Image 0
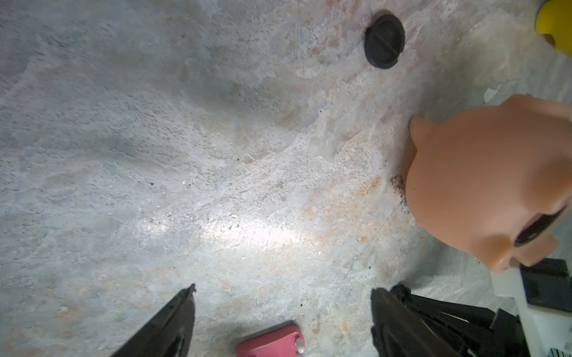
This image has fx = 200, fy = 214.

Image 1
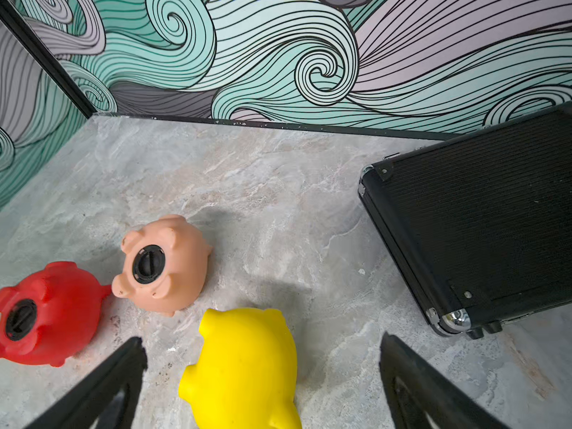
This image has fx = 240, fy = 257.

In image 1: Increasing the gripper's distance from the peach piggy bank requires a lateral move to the right.
